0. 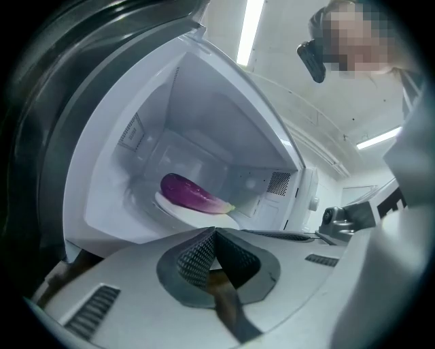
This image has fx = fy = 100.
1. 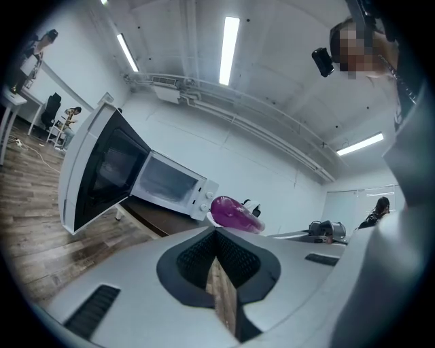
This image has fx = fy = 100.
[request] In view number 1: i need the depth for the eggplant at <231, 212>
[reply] roughly 14.9 centimetres
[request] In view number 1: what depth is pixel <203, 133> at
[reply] roughly 269.3 centimetres
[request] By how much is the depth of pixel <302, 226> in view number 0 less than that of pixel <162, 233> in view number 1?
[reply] 11.7 centimetres
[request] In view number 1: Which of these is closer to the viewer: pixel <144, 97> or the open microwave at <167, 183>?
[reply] the open microwave at <167, 183>
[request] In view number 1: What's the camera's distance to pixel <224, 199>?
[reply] roughly 15.9 centimetres
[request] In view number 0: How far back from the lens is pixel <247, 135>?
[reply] roughly 17.7 centimetres
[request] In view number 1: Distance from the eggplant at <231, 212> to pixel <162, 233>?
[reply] roughly 30.1 centimetres
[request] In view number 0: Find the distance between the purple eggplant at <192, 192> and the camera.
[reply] roughly 16.0 centimetres
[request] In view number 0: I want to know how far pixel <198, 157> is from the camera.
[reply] roughly 34.4 centimetres
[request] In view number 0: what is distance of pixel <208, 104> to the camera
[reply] roughly 13.2 centimetres
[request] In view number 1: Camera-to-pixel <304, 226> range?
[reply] roughly 244.0 centimetres
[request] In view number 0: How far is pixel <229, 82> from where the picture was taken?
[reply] roughly 8.7 centimetres
